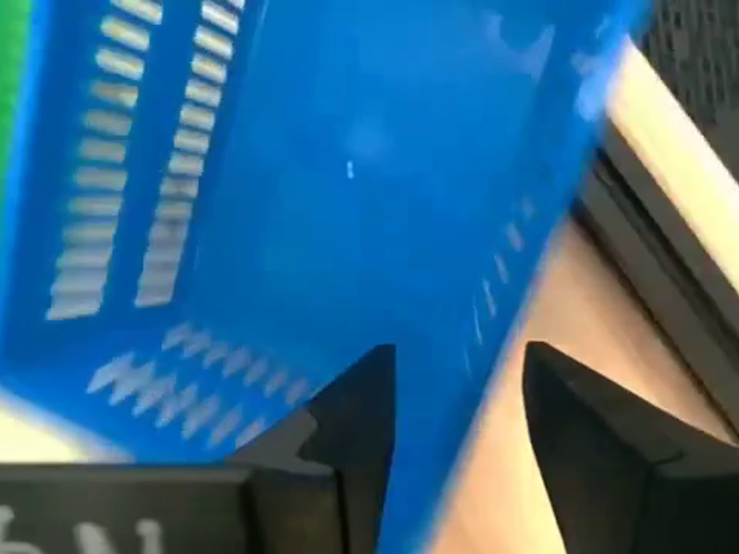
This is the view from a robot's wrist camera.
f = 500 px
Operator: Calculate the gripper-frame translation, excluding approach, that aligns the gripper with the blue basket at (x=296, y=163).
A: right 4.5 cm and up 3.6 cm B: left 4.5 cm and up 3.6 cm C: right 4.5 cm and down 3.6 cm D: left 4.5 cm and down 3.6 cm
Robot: B
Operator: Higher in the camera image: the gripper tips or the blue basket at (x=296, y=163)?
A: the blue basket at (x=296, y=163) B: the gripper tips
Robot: A
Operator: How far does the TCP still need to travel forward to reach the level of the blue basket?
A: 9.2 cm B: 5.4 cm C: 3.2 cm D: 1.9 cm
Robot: B
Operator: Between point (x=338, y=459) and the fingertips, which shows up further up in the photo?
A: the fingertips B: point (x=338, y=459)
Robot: A
